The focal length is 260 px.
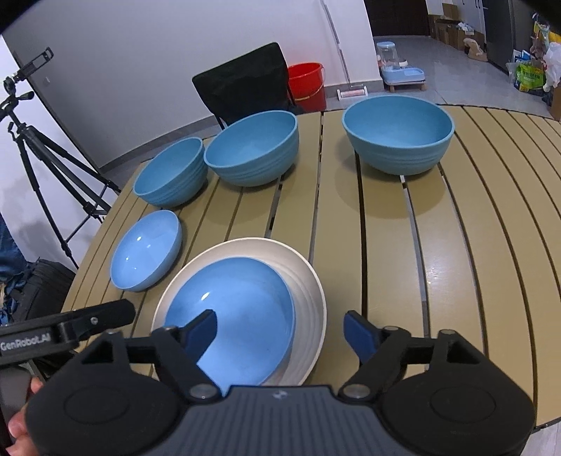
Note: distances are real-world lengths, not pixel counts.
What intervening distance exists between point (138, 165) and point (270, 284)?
238.5 centimetres

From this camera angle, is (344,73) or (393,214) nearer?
(393,214)

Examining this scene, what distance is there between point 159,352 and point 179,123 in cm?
229.9

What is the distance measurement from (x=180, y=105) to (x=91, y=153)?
1.36 m

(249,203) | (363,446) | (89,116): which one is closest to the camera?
(363,446)

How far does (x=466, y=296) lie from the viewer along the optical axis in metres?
0.20

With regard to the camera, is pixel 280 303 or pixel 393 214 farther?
pixel 393 214

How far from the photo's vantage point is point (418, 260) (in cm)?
24.8

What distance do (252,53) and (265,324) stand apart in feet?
3.15

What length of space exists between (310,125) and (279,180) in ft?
0.52

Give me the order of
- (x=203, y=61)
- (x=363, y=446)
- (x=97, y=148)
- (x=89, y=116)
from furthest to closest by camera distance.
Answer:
1. (x=97, y=148)
2. (x=89, y=116)
3. (x=203, y=61)
4. (x=363, y=446)

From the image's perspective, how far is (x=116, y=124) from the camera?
1862mm

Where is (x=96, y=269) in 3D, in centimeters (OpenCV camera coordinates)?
(-37.9, 3.3, 43.2)

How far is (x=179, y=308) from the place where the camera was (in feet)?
0.87

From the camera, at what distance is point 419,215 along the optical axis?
270mm

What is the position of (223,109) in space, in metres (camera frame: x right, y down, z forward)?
(-0.230, -0.557, 0.890)

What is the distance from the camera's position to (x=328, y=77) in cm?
142.4

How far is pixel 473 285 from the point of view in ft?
0.67

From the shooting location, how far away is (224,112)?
0.90 meters

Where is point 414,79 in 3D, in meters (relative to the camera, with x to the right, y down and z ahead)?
(0.875, -1.143, 1.271)

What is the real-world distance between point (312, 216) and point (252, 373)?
19.6 centimetres

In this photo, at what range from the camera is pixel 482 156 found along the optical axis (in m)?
0.28

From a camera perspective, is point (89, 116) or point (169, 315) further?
point (89, 116)
